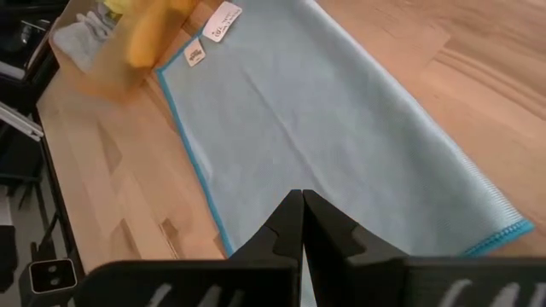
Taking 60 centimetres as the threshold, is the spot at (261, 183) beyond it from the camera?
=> No
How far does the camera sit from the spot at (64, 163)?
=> ~45.7 centimetres
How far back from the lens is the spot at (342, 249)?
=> ~6.1 centimetres
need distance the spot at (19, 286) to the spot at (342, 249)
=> ~42.4 centimetres
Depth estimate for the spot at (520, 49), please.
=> ~18.3 centimetres
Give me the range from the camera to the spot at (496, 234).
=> ~16.5 centimetres
